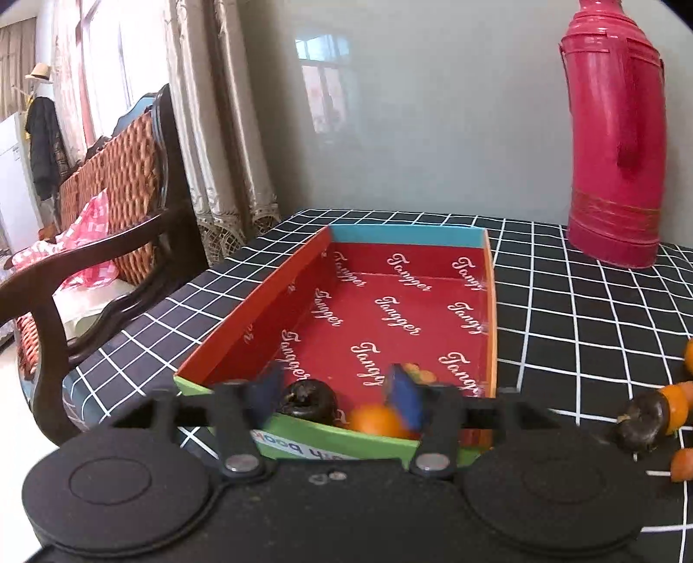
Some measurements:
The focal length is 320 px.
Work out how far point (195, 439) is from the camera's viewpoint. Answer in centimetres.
The depth is 18.6 cm.
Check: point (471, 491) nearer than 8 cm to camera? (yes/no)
yes
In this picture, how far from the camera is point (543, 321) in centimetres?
It's about 24.0 cm away.
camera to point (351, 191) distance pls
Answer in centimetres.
I'd say 60.6 cm.
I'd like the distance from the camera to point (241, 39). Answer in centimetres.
Roughly 47.1 cm from the viewpoint.
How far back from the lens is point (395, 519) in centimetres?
Around 4.5 cm.
